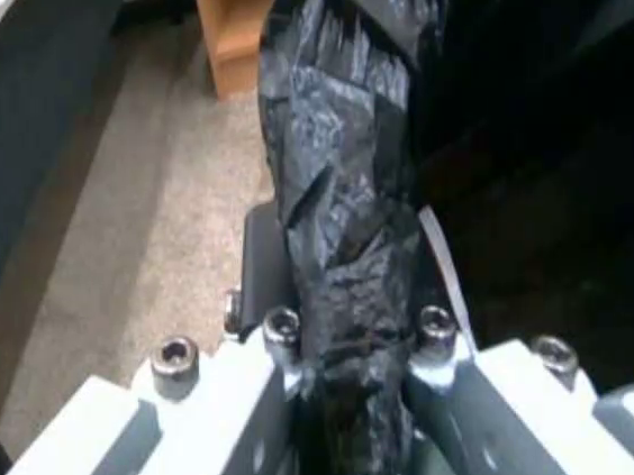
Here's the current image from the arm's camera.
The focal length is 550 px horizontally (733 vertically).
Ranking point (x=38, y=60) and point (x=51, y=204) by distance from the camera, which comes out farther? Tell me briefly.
Point (x=51, y=204).
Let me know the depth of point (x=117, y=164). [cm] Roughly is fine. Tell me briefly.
Roughly 92 cm.
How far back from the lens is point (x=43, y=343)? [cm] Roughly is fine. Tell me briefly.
Looks like 69 cm.
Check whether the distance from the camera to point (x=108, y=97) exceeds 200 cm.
No.
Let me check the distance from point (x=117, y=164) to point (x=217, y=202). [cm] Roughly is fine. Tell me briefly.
Looks like 23 cm.
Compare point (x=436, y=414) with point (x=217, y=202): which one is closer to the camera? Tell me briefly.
Point (x=436, y=414) is nearer the lens.
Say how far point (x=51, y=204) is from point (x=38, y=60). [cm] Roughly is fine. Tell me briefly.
About 37 cm.
